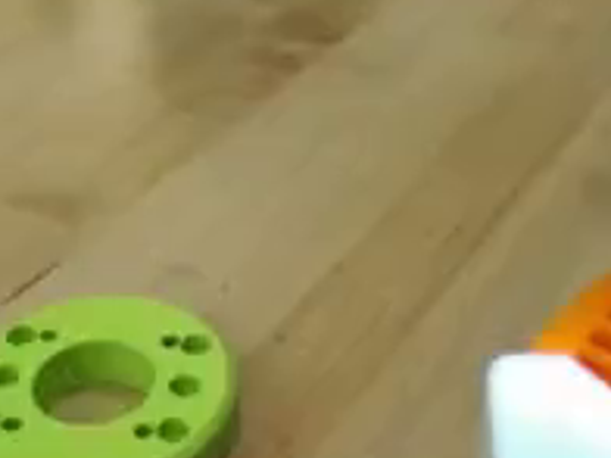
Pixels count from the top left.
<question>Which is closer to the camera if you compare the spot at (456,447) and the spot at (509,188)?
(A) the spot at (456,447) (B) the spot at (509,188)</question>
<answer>A</answer>
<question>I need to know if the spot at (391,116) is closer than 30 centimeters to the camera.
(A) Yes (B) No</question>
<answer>B</answer>
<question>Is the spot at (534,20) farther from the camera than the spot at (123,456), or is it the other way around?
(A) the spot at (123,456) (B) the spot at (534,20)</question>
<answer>B</answer>
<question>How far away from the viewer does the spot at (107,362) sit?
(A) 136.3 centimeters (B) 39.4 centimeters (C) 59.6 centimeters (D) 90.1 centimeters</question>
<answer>B</answer>
